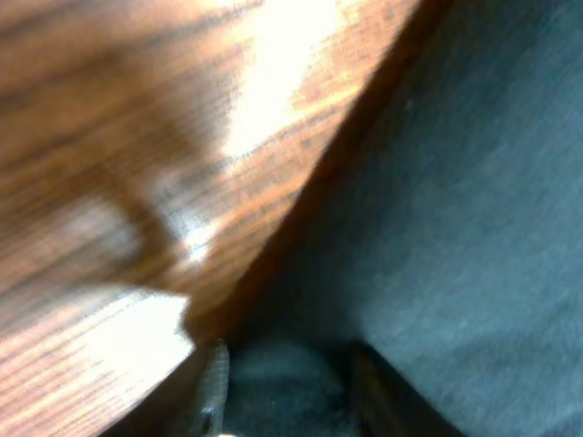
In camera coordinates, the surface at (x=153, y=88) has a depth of 8cm.
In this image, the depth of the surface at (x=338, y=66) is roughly 9cm.
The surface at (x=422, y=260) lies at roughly 11cm from the camera.
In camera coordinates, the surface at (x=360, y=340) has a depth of 11cm.
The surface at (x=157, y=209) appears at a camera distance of 9cm.
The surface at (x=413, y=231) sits 11cm from the camera.
